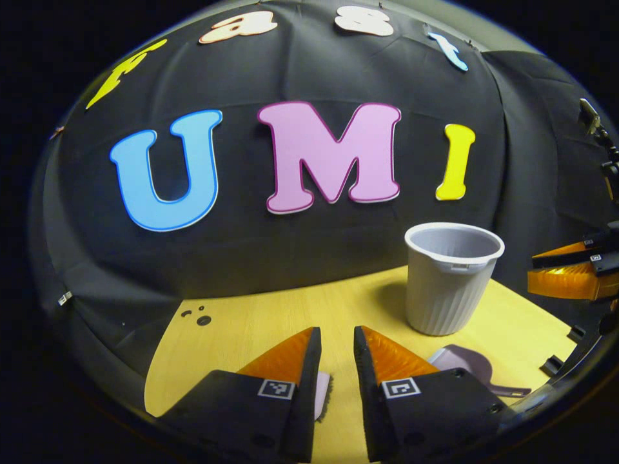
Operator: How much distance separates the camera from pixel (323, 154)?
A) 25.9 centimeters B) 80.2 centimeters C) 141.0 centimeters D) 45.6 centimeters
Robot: D)
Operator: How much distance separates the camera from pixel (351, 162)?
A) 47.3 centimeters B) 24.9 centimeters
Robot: A)
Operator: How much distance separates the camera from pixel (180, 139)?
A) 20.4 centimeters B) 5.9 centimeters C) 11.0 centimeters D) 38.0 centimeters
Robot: D)
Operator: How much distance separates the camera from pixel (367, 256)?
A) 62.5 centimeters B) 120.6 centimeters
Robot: A)
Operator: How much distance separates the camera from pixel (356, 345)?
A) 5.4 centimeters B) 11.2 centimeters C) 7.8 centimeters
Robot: B)
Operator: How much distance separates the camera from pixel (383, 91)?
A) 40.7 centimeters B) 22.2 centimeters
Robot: A)
